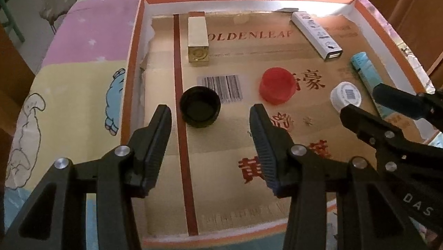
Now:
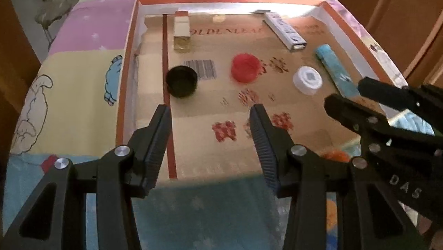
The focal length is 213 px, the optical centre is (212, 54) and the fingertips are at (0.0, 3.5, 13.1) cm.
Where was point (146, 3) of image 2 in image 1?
[153, 2]
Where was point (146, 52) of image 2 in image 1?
[155, 66]
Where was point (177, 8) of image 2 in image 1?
[191, 8]
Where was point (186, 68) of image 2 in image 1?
[204, 90]
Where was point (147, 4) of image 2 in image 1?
[154, 3]
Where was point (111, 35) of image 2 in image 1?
[112, 43]
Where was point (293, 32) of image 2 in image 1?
[327, 37]
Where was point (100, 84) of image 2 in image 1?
[99, 107]
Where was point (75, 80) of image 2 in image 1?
[70, 102]
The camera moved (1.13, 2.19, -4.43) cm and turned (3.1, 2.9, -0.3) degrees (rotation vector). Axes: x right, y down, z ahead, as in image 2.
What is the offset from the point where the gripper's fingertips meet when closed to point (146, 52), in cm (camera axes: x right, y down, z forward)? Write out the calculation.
Same point in image 1: (155, 66)
Lens distortion: small
Corrected for the turn = (155, 66) rotated by (-3.1, -2.9, 0.3) degrees = (143, 78)
Shift in y = 78 - 52 = 26 px
Pixels from centre = 78 - 54 = 24 px
Depth = (focal length * move down - pixels from centre * move ahead) / shift = (213 * 2.19 - 24 * (-4.43)) / 26 = (466.47 - (-106.32)) / 26 = 572.79 / 26 = 22.0 cm
Right of the camera: about -7.0 cm
Down from the camera: about -0.2 cm
From the fingertips = (right, down, depth) - fingertips = (-7.0, -0.2, 22.0) - (0.0, 3.5, 13.1) = (-7.0, -3.7, 8.9) cm
If I closed now, would that point be between the fingertips? no
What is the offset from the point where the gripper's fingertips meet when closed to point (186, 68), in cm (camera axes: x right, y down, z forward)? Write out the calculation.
Same point in image 1: (204, 90)
Lens distortion: small
Corrected for the turn = (204, 90) rotated by (-3.1, -2.9, 0.3) degrees = (193, 102)
Shift in y = 102 - 68 = 34 px
Pixels from centre = 102 - 54 = 48 px
Depth = (focal length * move down - pixels from centre * move ahead) / shift = (213 * 2.19 - 48 * (-4.43)) / 34 = (466.47 - (-212.64)) / 34 = 679.11 / 34 = 20.0 cm
Right of the camera = (x - centre x) * depth / focal length = (186 - 212) * 20.0 / 213 = -2.4 cm
Down from the camera = (y - centre y) * depth / focal length = (68 - 54) * 20.0 / 213 = 1.3 cm
From the fingertips = (right, down, depth) - fingertips = (-2.4, 1.3, 20.0) - (0.0, 3.5, 13.1) = (-2.4, -2.2, 6.9) cm
If I closed now, would that point be between the fingertips? no
